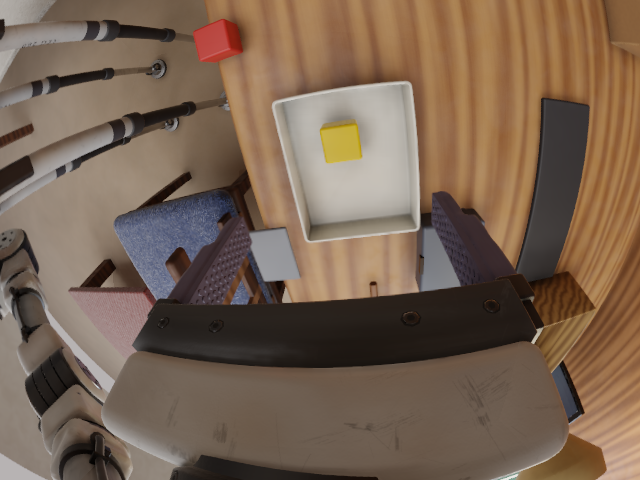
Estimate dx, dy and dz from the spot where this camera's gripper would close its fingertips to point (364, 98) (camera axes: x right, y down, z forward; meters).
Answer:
(0.053, -0.186, 0.180)

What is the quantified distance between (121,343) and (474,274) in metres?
2.214

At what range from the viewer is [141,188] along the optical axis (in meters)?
1.273

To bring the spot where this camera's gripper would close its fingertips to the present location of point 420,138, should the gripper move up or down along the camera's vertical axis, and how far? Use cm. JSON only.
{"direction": "up", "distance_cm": 14.0}

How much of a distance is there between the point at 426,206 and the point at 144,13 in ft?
4.869

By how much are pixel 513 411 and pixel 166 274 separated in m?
0.988

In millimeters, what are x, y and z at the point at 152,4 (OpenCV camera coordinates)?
(-791, -1112, 711)

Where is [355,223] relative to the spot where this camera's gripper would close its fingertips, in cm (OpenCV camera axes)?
(4.9, -1.5, 28.3)

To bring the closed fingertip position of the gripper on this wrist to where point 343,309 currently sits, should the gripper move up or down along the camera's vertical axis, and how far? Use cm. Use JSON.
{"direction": "down", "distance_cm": 3.0}

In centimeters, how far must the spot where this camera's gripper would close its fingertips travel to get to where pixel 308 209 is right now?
28.9

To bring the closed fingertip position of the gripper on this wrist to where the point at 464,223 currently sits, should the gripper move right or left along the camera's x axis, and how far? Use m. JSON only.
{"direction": "right", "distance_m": 0.054}

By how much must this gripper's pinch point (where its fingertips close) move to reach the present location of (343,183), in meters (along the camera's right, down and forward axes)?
(0.027, -0.076, 0.255)

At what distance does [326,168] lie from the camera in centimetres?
39.6

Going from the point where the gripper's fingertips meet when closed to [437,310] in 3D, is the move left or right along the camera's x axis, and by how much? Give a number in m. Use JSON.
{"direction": "right", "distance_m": 0.018}

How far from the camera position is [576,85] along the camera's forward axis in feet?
0.815

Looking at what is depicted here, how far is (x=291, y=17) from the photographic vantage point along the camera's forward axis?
0.275m

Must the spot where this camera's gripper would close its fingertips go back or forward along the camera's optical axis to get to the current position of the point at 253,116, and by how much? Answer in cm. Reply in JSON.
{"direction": "forward", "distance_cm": 20.9}

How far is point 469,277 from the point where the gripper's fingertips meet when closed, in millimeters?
82

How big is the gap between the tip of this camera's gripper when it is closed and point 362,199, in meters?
0.278

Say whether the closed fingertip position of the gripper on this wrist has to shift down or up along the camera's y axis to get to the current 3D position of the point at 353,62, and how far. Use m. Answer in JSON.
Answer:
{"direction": "up", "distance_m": 0.232}
